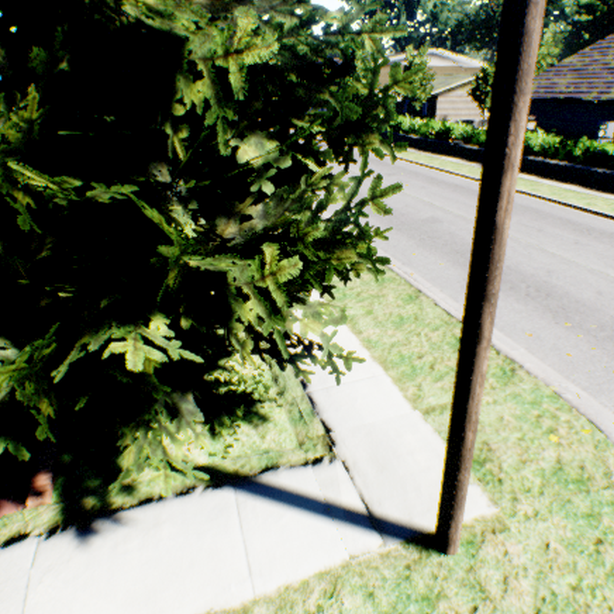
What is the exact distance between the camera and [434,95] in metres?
51.8

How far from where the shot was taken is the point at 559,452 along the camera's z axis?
16.2 feet

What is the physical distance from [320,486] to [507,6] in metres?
4.29

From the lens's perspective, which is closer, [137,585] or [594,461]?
[137,585]

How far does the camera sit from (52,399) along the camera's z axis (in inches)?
127

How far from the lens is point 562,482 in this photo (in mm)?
4585

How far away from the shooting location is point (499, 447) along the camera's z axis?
5056 millimetres

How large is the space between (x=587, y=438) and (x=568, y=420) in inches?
12.7

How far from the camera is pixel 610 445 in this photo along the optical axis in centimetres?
500

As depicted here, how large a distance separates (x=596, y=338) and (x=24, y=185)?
8028 millimetres

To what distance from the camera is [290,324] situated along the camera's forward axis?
14.6 ft

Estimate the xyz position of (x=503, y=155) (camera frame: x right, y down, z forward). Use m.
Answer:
(1.14, -0.87, 2.47)

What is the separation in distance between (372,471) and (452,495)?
1.30 metres

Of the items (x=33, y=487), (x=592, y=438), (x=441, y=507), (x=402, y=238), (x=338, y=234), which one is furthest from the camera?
(x=402, y=238)

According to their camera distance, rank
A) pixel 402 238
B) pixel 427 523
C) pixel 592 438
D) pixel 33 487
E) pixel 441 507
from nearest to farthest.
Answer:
pixel 441 507, pixel 427 523, pixel 33 487, pixel 592 438, pixel 402 238

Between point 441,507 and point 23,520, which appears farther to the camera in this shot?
point 23,520

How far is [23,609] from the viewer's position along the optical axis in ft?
12.4

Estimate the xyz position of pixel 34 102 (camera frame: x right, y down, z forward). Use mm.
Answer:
(-1478, -1129, 2495)

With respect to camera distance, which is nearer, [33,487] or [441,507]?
[441,507]

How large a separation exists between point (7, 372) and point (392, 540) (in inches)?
130

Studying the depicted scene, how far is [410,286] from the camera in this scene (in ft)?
29.8

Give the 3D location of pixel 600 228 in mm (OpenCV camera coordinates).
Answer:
(8884, -2375, 12892)

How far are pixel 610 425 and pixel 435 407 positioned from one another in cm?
212
